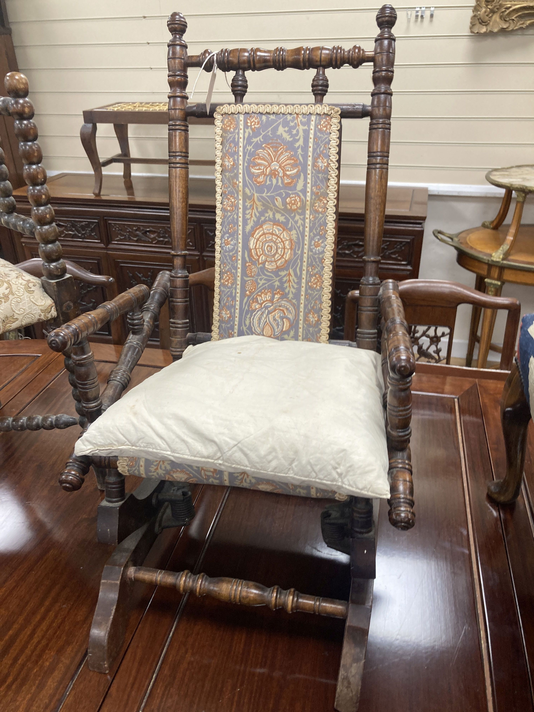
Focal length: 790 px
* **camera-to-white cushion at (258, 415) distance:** 0.880 meters
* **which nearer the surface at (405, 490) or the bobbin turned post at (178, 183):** the surface at (405, 490)
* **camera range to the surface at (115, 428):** 0.899 meters
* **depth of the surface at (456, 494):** 1.103 meters
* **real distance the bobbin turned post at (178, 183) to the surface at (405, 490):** 0.562 meters
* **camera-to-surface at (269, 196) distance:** 1.106 meters
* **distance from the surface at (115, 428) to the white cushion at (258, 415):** 0.166 meters
